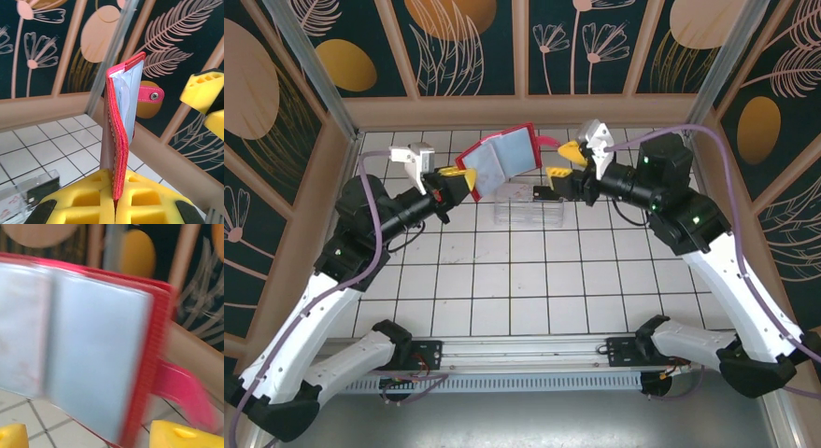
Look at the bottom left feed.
Operator: Quick one: lateral offset from the jaws to the open wallet at pixel (63, 348)?
Robot: 0.015 m to the left
Operator: For this image, determine the depth of the open wallet at pixel (63, 348).
Robot: 0.177 m
